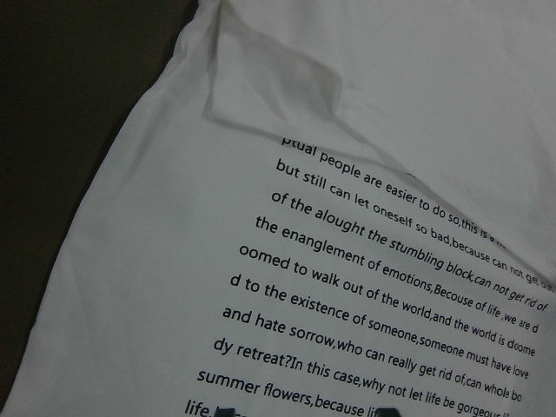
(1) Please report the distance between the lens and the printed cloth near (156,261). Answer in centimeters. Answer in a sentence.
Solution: From the lens, the printed cloth near (156,261) is about 26.4 cm away.
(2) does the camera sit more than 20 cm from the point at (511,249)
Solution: yes
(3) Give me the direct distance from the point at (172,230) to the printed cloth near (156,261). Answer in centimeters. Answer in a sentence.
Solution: The distance from the point at (172,230) to the printed cloth near (156,261) is 2.2 cm.
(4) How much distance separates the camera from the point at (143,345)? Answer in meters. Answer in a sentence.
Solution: The camera is separated from the point at (143,345) by 0.260 m.
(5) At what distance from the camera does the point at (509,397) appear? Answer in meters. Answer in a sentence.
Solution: The depth of the point at (509,397) is 0.379 m.
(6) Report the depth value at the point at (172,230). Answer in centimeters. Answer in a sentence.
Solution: The z-distance from the camera to the point at (172,230) is 26.9 cm.
